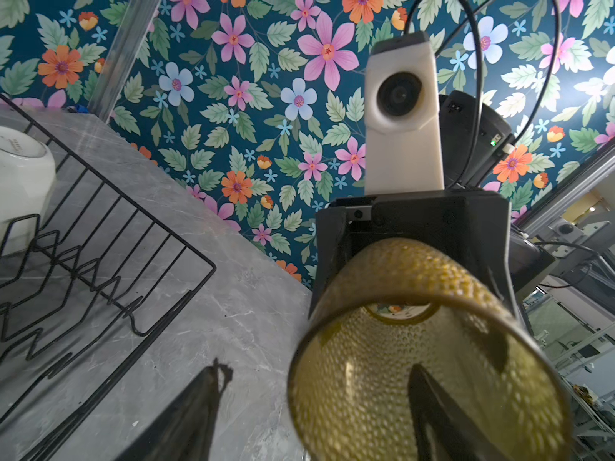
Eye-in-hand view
Where along the depth axis is point (453, 273), counting from the camera? Report lengths in cm. Round it. Write numbers in words.
=> seven centimetres
Does the camera see point (525, 336) at a greater distance than point (49, 299)?
=> no
Give me the range from the camera to point (232, 394). Report lengths in cm. Round it. Write numbers in words.
=> thirty-eight centimetres
Distance from camera: which is greater, point (78, 204) or point (260, 42)?
=> point (260, 42)
Give the depth of point (351, 109) relative to the camera. Report lengths in cm. Round it. Write numbers in words.
=> sixty-three centimetres
